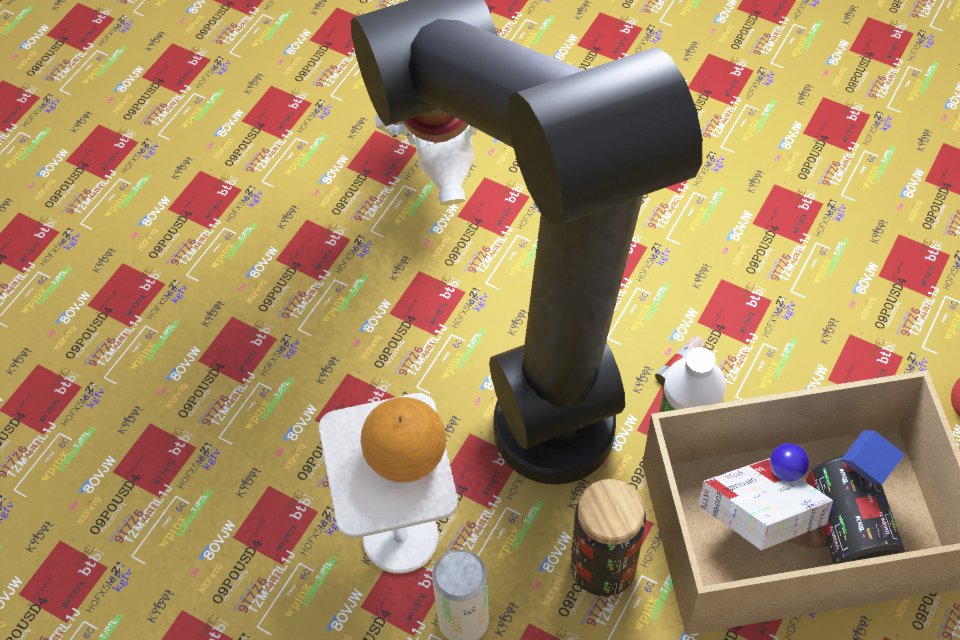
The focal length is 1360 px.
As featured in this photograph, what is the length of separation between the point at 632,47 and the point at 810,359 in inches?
20.76

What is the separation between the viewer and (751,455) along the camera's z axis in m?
1.529

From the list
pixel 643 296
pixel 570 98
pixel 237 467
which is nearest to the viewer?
pixel 570 98

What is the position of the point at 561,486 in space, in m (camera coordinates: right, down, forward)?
(0.091, 0.185, 1.517)

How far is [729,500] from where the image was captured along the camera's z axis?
1.395 metres

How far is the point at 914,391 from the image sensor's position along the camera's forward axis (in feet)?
4.828

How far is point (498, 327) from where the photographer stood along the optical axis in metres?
1.629

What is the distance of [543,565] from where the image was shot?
1468 millimetres

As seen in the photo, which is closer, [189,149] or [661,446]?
[661,446]

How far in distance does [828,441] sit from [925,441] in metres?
0.111

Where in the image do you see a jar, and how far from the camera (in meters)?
(607, 537), 1.321 meters

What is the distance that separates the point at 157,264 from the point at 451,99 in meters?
0.660

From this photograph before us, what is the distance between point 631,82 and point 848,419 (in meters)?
0.656

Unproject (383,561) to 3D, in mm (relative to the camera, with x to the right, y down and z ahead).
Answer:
(-104, 259, 1466)

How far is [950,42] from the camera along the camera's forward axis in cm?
185.5

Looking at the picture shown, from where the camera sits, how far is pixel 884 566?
134.5 centimetres

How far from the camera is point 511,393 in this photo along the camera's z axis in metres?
1.416

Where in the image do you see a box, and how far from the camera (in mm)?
(764,504), 1391 mm

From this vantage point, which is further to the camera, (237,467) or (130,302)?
(130,302)
